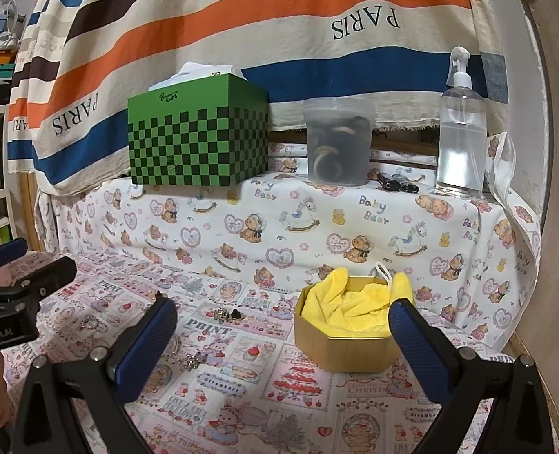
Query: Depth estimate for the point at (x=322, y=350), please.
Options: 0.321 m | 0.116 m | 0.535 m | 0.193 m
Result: 0.193 m
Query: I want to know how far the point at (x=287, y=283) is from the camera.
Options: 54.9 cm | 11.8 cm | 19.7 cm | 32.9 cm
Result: 32.9 cm
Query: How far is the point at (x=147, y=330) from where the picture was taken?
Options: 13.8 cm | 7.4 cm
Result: 7.4 cm
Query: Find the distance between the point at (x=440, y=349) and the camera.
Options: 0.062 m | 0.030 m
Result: 0.062 m
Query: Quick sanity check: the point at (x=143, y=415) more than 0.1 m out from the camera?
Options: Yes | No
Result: Yes
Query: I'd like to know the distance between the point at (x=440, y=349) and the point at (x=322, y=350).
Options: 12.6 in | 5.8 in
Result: 5.8 in
